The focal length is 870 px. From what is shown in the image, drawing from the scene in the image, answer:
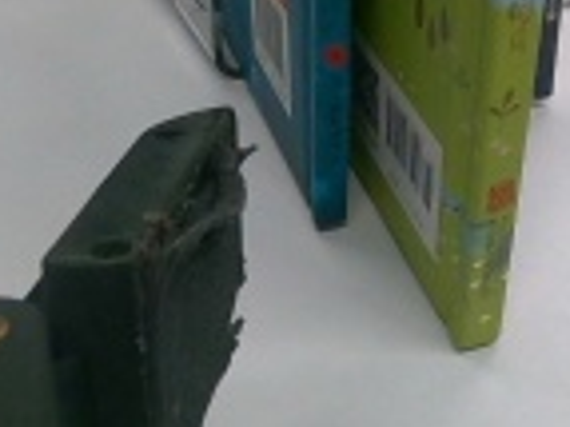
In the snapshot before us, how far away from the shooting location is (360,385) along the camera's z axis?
214 mm

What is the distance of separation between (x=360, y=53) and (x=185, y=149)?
0.144 metres

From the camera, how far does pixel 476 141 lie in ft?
0.596

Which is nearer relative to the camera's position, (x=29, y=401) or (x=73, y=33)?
(x=29, y=401)

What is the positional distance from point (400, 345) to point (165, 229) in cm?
14.9

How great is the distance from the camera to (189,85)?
1.045 ft

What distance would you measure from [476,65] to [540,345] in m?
0.086

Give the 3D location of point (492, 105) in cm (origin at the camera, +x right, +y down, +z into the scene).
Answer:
(4.3, -2.2, 17.4)

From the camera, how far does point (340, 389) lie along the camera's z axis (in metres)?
0.214

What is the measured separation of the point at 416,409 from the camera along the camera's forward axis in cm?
20.9

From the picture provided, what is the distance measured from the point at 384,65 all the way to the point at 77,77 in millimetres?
144

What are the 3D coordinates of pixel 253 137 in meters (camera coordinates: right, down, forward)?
(-0.010, -0.026, 0.293)

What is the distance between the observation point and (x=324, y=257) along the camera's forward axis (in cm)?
24.9

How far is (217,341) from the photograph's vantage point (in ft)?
0.332

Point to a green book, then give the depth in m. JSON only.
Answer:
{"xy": [440, 25], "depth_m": 0.182}

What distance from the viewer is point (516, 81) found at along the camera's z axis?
0.171 meters

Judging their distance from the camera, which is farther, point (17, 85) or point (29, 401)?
point (17, 85)

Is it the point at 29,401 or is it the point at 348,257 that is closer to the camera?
the point at 29,401
